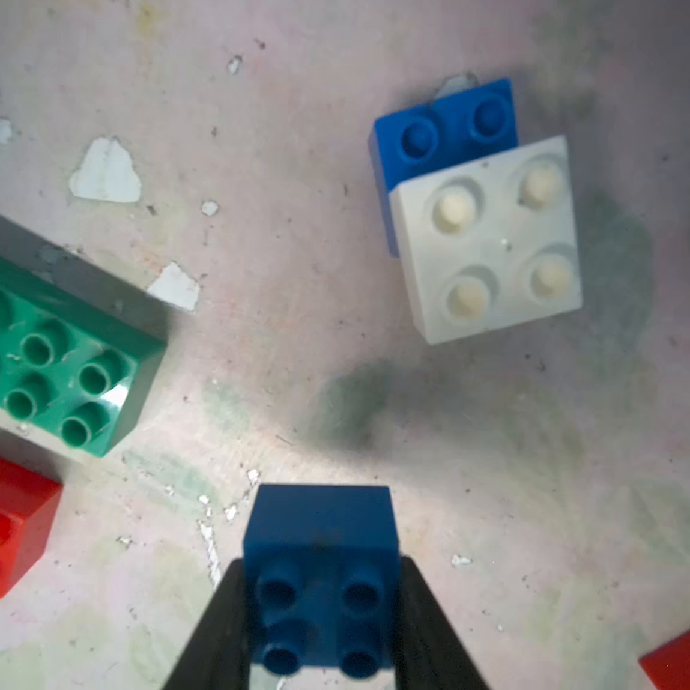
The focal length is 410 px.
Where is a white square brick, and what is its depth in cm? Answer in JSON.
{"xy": [484, 218], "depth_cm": 8.0}
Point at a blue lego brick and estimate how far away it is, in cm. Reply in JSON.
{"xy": [320, 543], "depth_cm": 8.1}
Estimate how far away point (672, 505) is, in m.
0.134
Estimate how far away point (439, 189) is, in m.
0.078
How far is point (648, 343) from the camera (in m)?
0.123
